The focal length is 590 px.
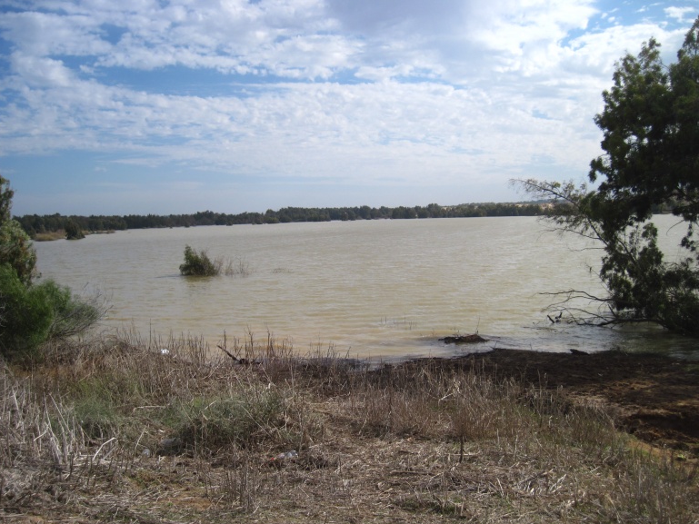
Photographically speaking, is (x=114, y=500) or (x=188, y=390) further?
(x=188, y=390)

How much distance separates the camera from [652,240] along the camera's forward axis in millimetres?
15849

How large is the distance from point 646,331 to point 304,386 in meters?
11.1

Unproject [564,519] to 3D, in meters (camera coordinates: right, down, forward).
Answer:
(1.50, 1.80, 4.14)

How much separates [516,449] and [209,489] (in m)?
2.77

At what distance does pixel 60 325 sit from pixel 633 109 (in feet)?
46.4

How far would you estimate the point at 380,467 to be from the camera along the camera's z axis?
5337 millimetres

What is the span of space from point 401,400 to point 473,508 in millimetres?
2802

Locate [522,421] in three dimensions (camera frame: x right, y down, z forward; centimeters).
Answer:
(188, 174, 644)

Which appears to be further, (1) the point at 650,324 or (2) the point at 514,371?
(1) the point at 650,324

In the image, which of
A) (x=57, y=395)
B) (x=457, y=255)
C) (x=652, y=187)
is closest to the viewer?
(x=57, y=395)

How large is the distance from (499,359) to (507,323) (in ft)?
20.1

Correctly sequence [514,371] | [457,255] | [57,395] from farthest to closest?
[457,255] → [514,371] → [57,395]

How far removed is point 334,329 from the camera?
1797cm

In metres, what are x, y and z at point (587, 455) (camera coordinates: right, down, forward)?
(2.24, 1.82, 5.57)

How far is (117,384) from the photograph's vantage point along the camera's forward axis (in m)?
8.19

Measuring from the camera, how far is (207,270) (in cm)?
3545

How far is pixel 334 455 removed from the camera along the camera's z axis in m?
5.62

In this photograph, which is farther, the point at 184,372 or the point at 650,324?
the point at 650,324

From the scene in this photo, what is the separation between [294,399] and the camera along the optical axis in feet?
22.5

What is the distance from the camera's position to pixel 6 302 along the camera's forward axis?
1103 centimetres

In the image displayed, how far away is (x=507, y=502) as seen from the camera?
4437 millimetres

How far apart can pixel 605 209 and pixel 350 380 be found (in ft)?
30.9
